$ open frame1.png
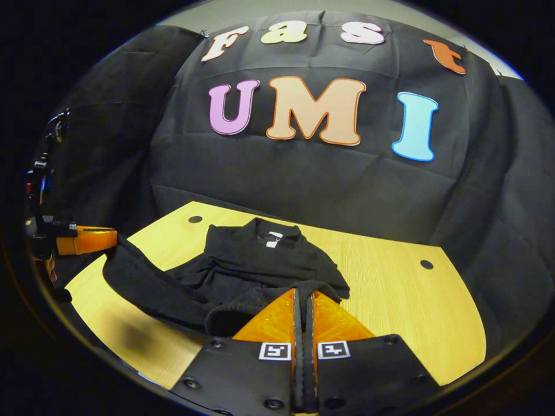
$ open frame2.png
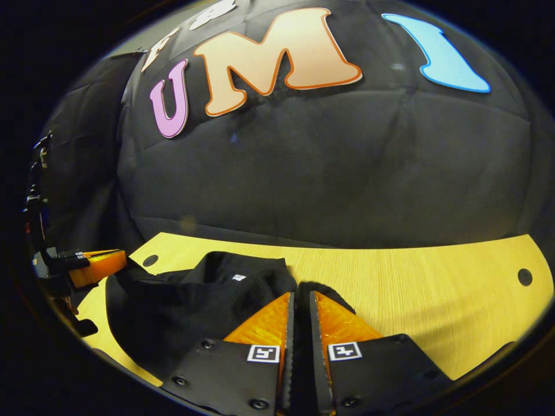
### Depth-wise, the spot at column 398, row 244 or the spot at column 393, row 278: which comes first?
spot at column 393, row 278

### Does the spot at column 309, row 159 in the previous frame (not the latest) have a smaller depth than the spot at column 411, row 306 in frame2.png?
No

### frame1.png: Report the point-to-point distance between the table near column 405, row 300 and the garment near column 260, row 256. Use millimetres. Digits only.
367

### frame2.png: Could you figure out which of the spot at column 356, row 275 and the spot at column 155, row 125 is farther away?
spot at column 155, row 125

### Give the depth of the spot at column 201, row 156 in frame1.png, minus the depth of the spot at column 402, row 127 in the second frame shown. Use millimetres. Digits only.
603

